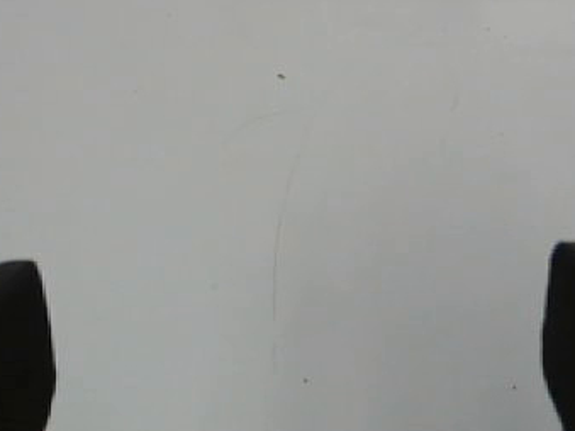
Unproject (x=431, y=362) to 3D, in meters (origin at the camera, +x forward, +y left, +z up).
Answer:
(0.382, -0.064, -0.064)

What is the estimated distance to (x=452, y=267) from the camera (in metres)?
0.407

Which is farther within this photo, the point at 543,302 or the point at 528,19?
the point at 528,19

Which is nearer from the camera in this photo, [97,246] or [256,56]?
[97,246]

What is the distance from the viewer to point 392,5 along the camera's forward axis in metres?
0.512

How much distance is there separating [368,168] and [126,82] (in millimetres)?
155

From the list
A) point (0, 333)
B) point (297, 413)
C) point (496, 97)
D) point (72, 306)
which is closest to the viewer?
point (0, 333)

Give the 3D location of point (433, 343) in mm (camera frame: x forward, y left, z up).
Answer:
(387, -66, -57)

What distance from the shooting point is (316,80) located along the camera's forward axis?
480 mm

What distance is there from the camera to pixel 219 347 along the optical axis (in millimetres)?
392

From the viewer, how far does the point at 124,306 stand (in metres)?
0.406

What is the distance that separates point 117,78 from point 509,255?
244 millimetres

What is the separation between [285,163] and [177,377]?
0.127 meters

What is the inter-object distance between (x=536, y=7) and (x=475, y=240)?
175 millimetres

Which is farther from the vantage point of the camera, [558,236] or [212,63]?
[212,63]

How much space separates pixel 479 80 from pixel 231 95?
14.2 centimetres

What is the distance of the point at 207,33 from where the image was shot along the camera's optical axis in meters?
0.508

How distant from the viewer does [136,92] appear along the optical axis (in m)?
0.483

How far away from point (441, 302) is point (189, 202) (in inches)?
5.43

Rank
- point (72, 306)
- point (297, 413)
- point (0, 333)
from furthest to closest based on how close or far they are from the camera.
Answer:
point (72, 306), point (297, 413), point (0, 333)

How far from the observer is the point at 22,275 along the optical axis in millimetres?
113

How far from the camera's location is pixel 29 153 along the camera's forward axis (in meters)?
0.462

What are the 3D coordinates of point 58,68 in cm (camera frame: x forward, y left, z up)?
(49.7, 13.7, 8.8)
